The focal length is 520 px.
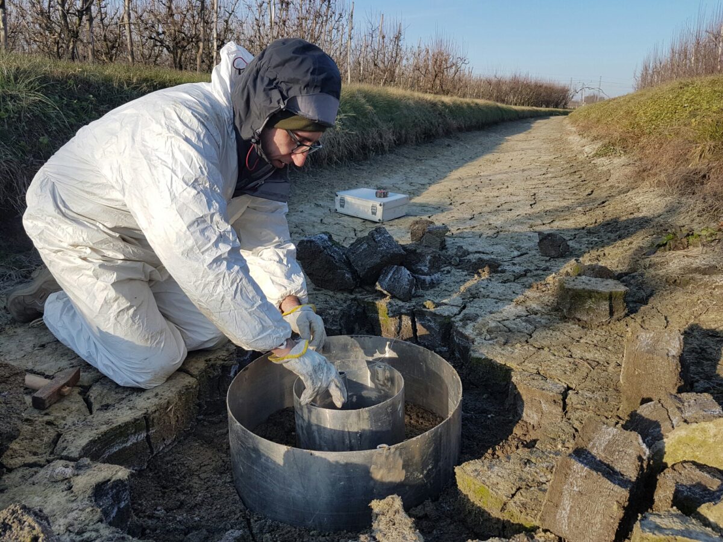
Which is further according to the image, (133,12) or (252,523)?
(133,12)

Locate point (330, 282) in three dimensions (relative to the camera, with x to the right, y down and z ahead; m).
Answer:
(-0.21, 0.08, 3.53)

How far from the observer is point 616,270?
3.77m

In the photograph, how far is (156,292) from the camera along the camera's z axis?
111 inches

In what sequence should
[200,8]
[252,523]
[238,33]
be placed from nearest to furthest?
[252,523], [200,8], [238,33]

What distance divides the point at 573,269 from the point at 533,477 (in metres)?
2.01

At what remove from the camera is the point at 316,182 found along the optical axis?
7.05 metres

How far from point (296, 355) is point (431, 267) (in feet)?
6.39

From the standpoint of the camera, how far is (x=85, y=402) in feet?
7.66

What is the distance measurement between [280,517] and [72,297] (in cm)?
142

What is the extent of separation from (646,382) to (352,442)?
4.06 ft

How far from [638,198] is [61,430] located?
17.9 ft

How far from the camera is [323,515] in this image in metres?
1.86

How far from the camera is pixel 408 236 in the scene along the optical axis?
504 centimetres

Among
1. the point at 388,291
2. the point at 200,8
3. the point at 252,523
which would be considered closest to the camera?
the point at 252,523

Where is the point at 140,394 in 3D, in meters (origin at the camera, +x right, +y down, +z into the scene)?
(-1.01, 0.57, 2.39)

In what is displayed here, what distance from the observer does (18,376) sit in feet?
7.81

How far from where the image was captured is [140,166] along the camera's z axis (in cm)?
184

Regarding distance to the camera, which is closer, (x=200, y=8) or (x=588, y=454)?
(x=588, y=454)

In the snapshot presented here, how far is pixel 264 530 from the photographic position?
1.91 m

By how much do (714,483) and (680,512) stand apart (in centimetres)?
25

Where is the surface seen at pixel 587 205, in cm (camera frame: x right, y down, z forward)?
(252, -74, 583)
